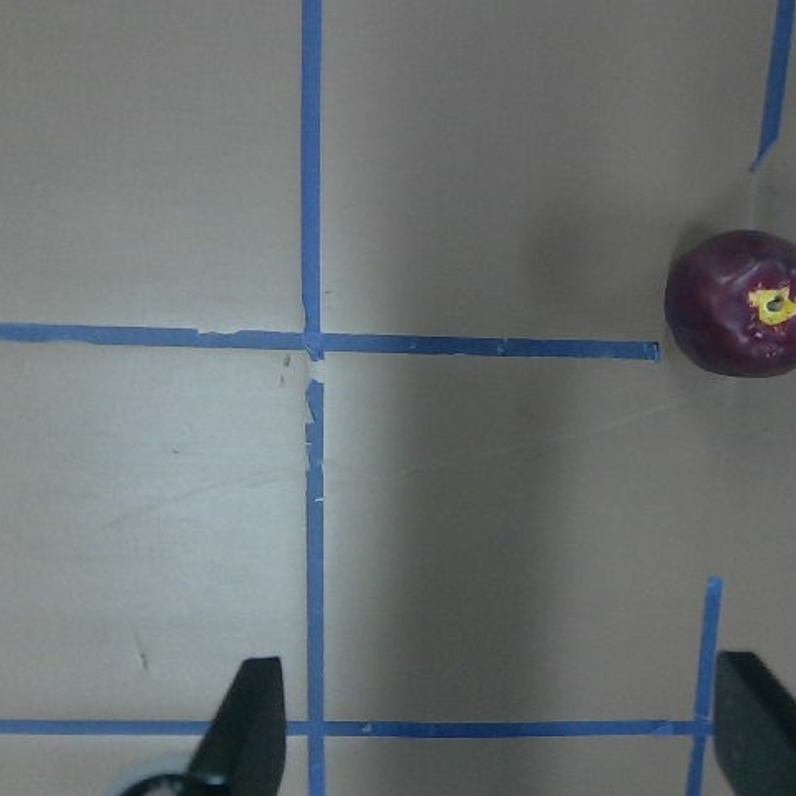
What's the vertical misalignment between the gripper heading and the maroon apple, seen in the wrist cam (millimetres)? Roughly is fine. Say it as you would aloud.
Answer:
Up eighty-three millimetres.
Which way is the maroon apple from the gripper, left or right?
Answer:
Right.
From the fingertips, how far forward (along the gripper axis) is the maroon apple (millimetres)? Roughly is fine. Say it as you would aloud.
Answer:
Two hundred seven millimetres.
